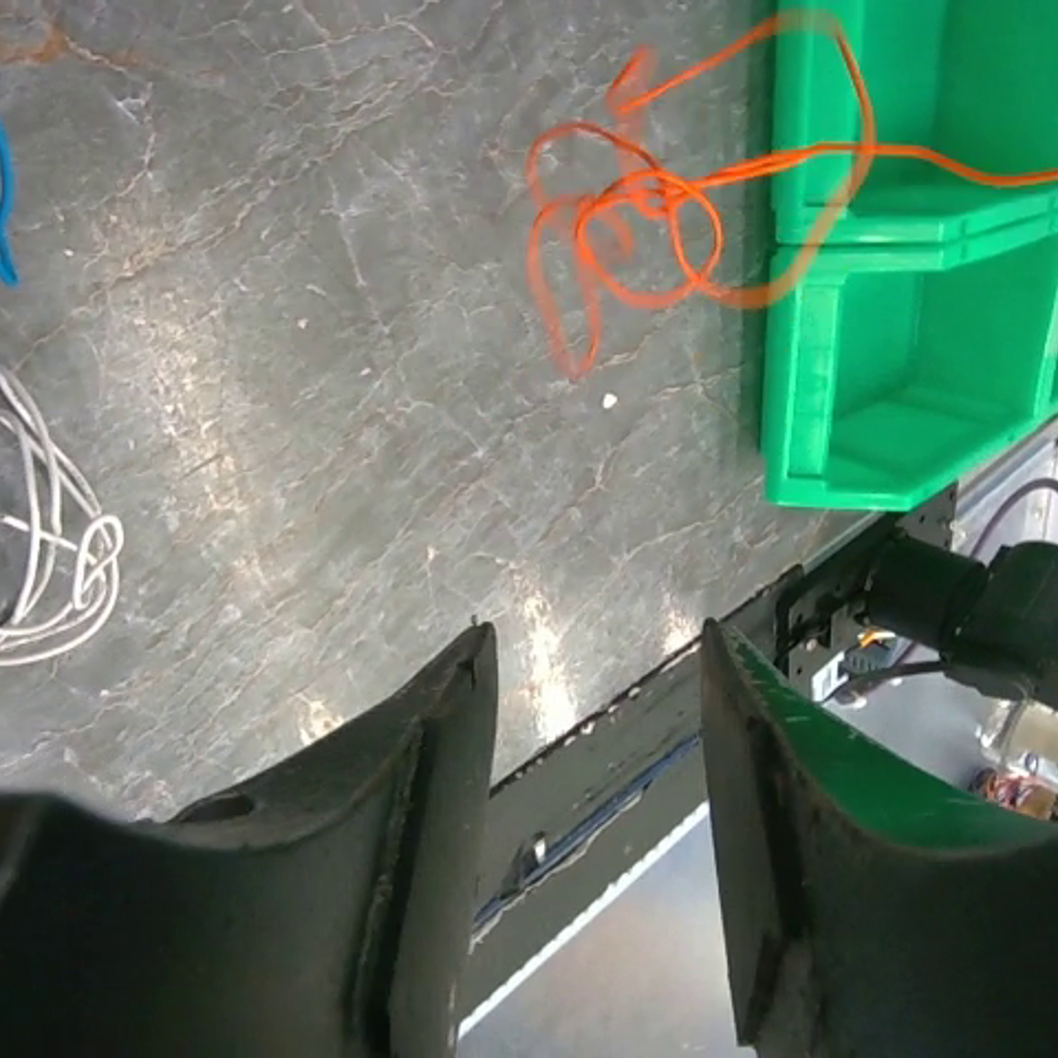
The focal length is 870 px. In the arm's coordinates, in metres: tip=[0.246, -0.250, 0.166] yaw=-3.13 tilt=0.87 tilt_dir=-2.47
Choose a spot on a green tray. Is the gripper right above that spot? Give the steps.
Green tray: pixel (1008, 87)
Spot straight below the gripper: (234, 457)
Gap right in the image ≈ 0.386 m
Gap up in the image ≈ 0.121 m
Image right, in the arm's axes = (cos(yaw), sin(yaw)) = (cos(-3.13), sin(-3.13)) = (-1.000, -0.012)
Image up, in the arm's axes = (-sin(yaw), cos(yaw)) = (0.012, -1.000)
Move = gap right × image right + gap up × image up = 0.386 × (-1.000, -0.012) + 0.121 × (0.012, -1.000) = (-0.385, -0.126) m
Target = tip + move = (0.246, -0.250) + (-0.385, -0.126) = (-0.139, -0.376) m
Distance to move = √((-0.385)² + (-0.126)²) = 0.405 m
Lined up (within 0.02 m)? 0.405 ≥ 0.02, so no
